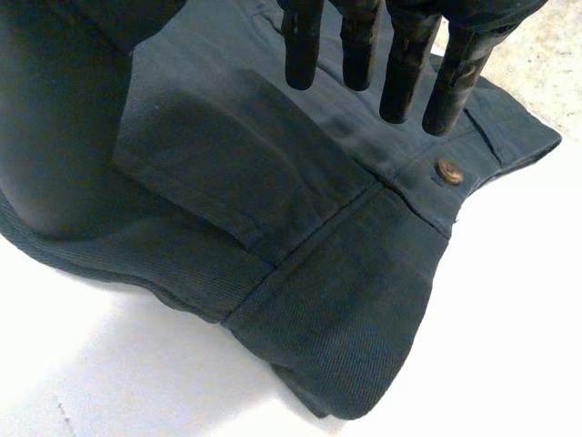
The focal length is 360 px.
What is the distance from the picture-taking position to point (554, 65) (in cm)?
54.7

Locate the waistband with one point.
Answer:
(274,182)

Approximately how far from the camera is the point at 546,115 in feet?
1.869

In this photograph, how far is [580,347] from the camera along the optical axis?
0.170 m

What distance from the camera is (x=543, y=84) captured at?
0.562m

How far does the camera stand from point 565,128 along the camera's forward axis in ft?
1.831

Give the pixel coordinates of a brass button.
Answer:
(447, 170)

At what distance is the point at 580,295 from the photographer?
0.199 metres
